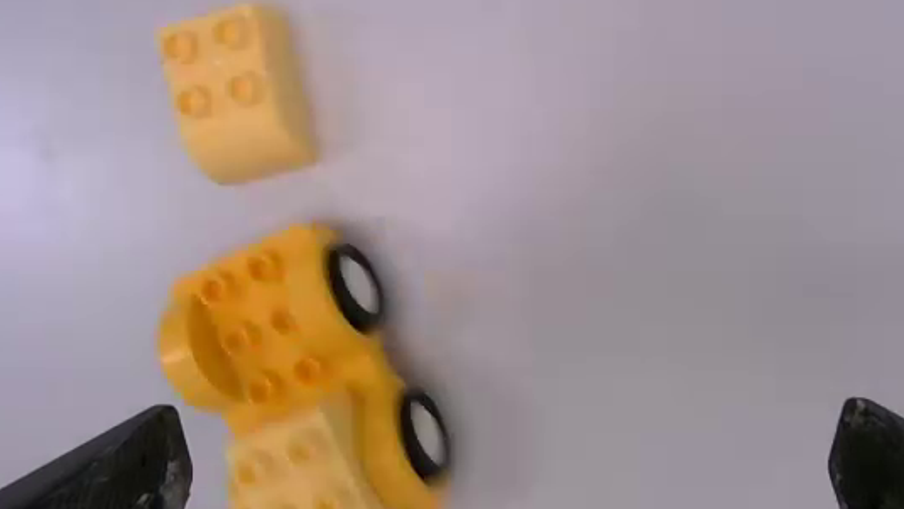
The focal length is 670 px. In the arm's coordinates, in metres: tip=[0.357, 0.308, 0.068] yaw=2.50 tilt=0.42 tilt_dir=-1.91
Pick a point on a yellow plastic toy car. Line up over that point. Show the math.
Yellow plastic toy car: pixel (288, 325)
Where the gripper would land: (559, 294)
Offset right in the picture ~ -0.076 m
Offset up in the picture ~ -0.005 m
Picture right, in the arm's axes = (cos(yaw), sin(yaw)) = (cos(2.50), sin(2.50)) = (-0.801, 0.598)
Picture up, in the arm's axes = (-sin(yaw), cos(yaw)) = (-0.598, -0.801)
Move = offset right * picture right + offset up * picture up = -0.076 * (-0.801, 0.598) + (-0.005) * (-0.598, -0.801) = (0.064, -0.041) m
Goal = tip + move = (0.357, 0.308) + (0.064, -0.041) = (0.421, 0.267) m
Length of the move = sqrt(0.064**2 + (-0.041)**2) = 0.076 m
Lined up before the move (within 0.02 m)? 0.076 >= 0.02, so no
